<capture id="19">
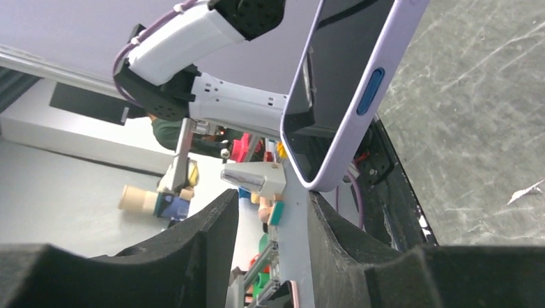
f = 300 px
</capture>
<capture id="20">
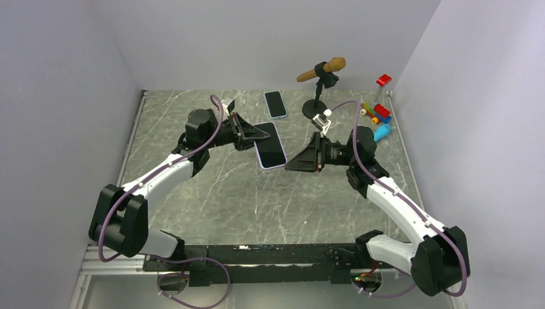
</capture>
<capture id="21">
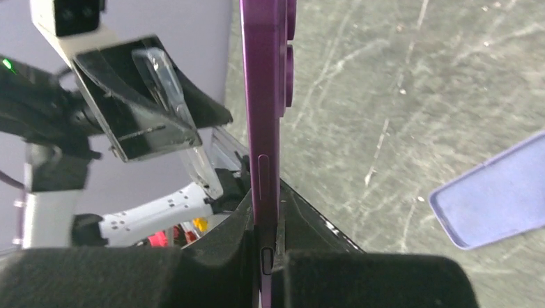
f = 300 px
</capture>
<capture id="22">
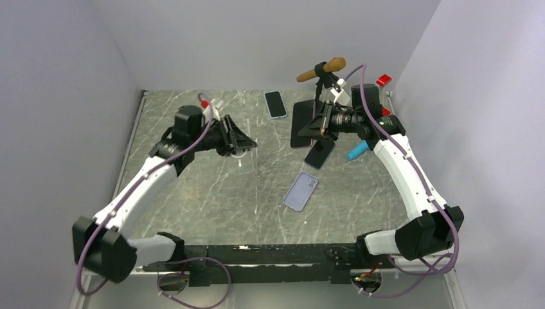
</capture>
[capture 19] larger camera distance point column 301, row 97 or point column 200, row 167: Point column 200, row 167
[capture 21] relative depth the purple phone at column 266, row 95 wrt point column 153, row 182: -0.80 m
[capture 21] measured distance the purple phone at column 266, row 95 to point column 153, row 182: 0.87 m
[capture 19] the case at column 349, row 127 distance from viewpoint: 0.12 m
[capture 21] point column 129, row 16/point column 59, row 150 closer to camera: Point column 59, row 150
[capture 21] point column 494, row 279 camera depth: 0.33 m
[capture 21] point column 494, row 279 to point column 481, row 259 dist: 0.02 m
